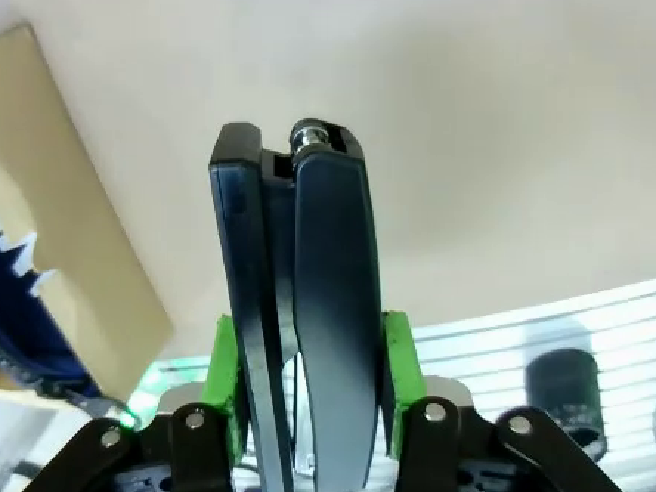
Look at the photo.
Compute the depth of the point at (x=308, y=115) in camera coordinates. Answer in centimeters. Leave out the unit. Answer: 26.3
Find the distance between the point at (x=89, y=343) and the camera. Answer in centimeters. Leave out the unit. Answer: 29.3
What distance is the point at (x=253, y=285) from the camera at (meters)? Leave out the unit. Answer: 0.114
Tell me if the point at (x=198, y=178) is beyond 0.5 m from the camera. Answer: no
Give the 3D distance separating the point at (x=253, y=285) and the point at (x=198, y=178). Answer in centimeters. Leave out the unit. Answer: 20.0
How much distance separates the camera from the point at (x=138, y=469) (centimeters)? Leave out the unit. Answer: 9.5
